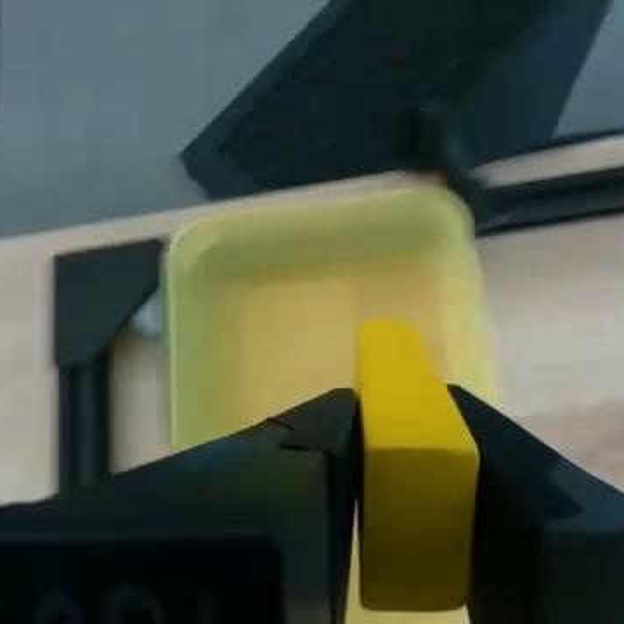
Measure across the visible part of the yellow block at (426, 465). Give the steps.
True size ≈ 1.4 cm
Endpoints: (364, 466), (477, 465)
Size in the image = √((477 - 364)² + (466 - 465)²) = 113 px
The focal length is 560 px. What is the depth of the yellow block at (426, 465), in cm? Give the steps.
Distance from the camera = focal length · true size / size in the image = 560 · 1.4 / 113 = 6.9 cm
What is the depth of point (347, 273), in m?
0.295
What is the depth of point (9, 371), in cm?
30.2
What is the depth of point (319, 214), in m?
0.246
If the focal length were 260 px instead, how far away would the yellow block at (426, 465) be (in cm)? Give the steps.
Distance from the camera = focal length · true size / size in the image = 260 · 1.4 / 113 = 3.2 cm
